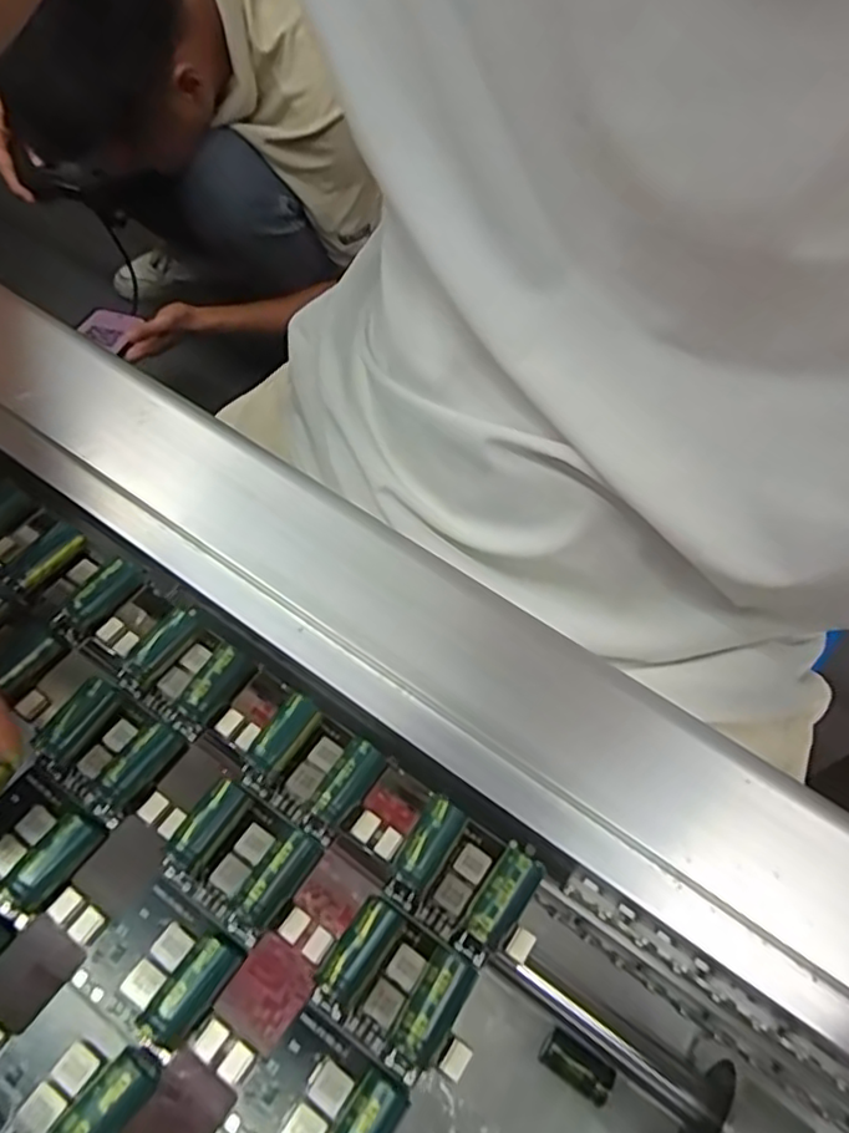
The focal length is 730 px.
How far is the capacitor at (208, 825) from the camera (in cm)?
16.5
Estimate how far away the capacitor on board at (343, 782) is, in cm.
17.1
